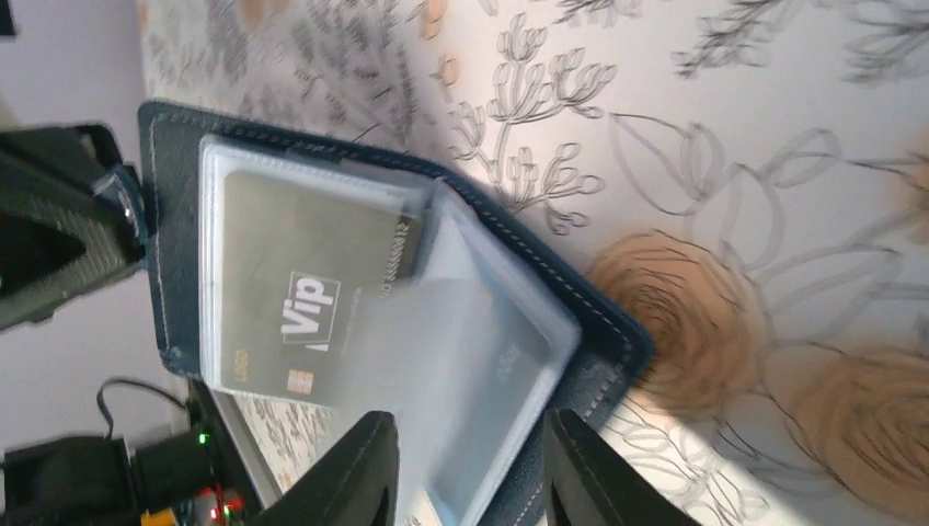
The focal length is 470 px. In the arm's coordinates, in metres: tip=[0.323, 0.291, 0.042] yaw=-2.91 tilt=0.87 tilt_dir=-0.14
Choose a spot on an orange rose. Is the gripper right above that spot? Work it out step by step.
Orange rose: pixel (660, 274)
Where the gripper would land: (558, 396)
Offset right in the picture ≈ 0.021 m
Offset up in the picture ≈ 0.031 m
Picture right, in the arm's axes = (cos(yaw), sin(yaw)) = (cos(-2.91), sin(-2.91)) = (-0.973, -0.230)
Picture up, in the arm's axes = (-sin(yaw), cos(yaw)) = (0.230, -0.973)
Move = offset right · picture right + offset up · picture up = 0.021 · (-0.973, -0.230) + 0.031 · (0.230, -0.973) = (-0.013, -0.035) m
New position = tip + move = (0.323, 0.291) + (-0.013, -0.035) = (0.310, 0.256) m
Distance to move = √((-0.013)² + (-0.035)²) = 0.037 m
Lined up (within 0.02 m)? 0.037 ≥ 0.02, so no
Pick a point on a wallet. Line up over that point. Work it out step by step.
Wallet: pixel (614, 350)
Where the gripper would land: (558, 396)
Offset right in the picture ≈ 0.011 m
Offset up in the picture ≈ 0.014 m
Picture right, in the arm's axes = (cos(yaw), sin(yaw)) = (cos(-2.91), sin(-2.91)) = (-0.973, -0.230)
Picture up, in the arm's axes = (-sin(yaw), cos(yaw)) = (0.230, -0.973)
Move = offset right · picture right + offset up · picture up = 0.011 · (-0.973, -0.230) + 0.014 · (0.230, -0.973) = (-0.007, -0.016) m
New position = tip + move = (0.323, 0.291) + (-0.007, -0.016) = (0.316, 0.275) m
Distance to move = √((-0.007)² + (-0.016)²) = 0.017 m
Lined up already (within 0.02 m)? 0.017 < 0.02, so yes
